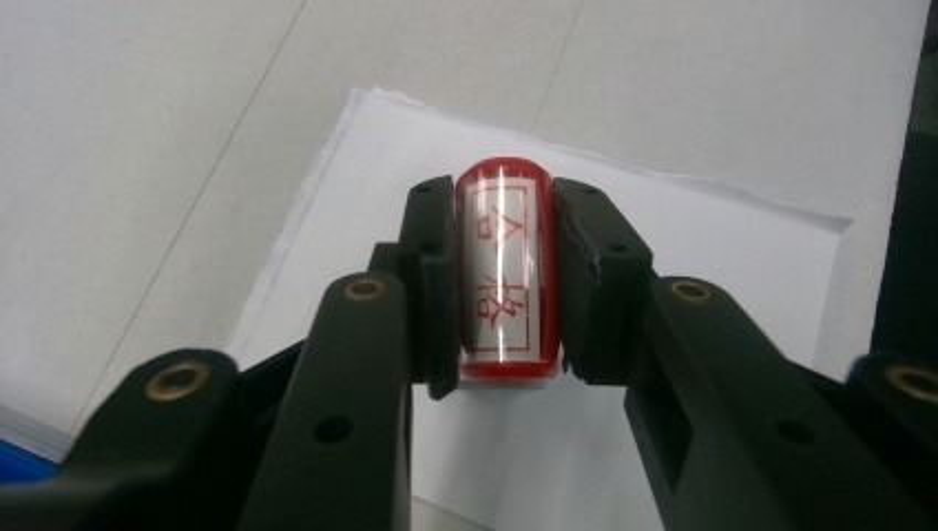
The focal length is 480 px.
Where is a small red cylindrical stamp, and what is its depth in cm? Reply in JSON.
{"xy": [503, 189], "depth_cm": 10.7}
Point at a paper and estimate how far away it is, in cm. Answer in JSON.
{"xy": [529, 463], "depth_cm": 12.6}
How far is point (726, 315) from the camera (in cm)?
7.4
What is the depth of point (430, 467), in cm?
12.6
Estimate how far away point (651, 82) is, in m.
0.155
